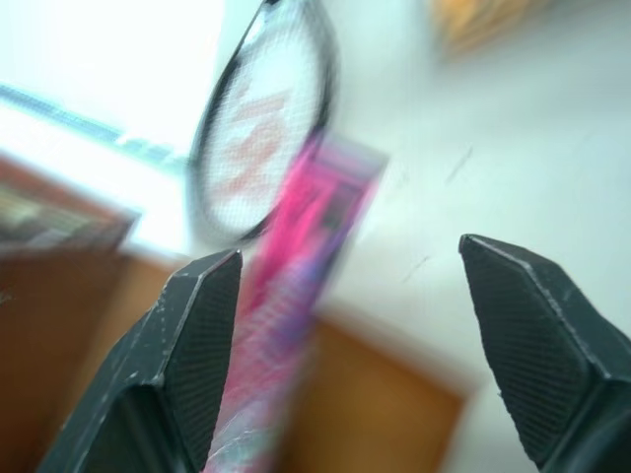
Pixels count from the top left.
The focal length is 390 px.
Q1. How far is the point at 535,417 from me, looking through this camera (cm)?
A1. 7.1 centimeters

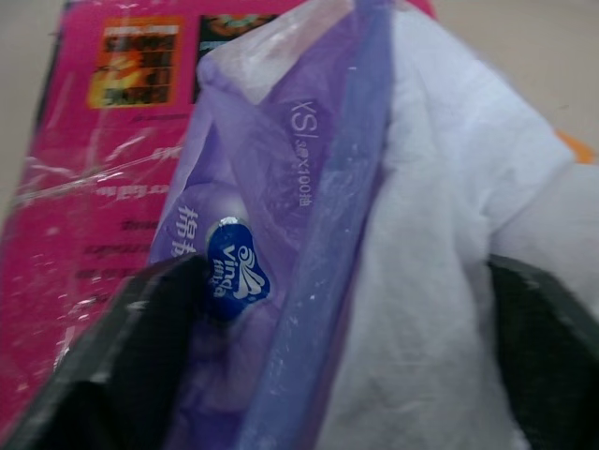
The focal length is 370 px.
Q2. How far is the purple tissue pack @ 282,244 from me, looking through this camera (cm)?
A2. 9.1 centimeters

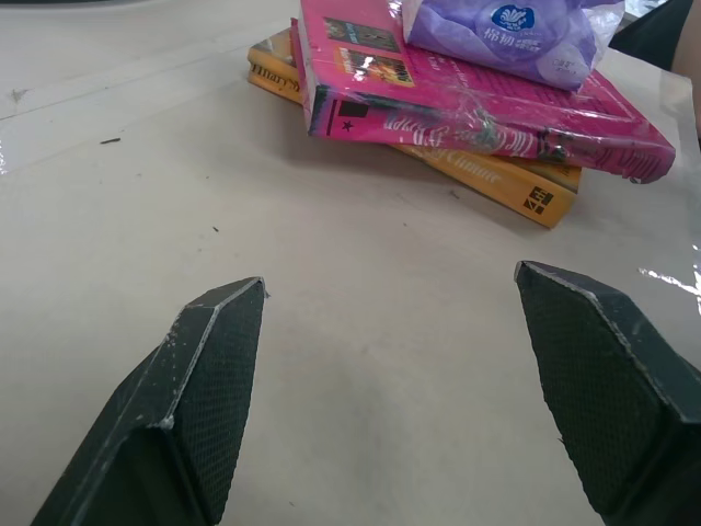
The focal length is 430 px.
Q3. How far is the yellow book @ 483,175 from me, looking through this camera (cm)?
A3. 26.4 centimeters

